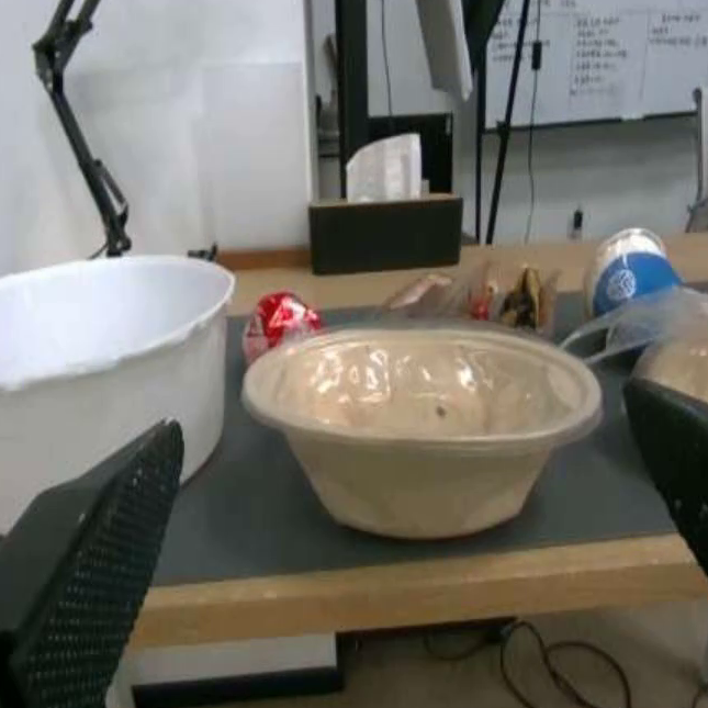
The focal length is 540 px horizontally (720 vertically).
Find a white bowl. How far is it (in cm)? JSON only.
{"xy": [496, 406], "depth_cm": 35.8}
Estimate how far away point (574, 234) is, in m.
3.094
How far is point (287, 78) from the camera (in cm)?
77.3
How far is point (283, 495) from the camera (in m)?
0.355
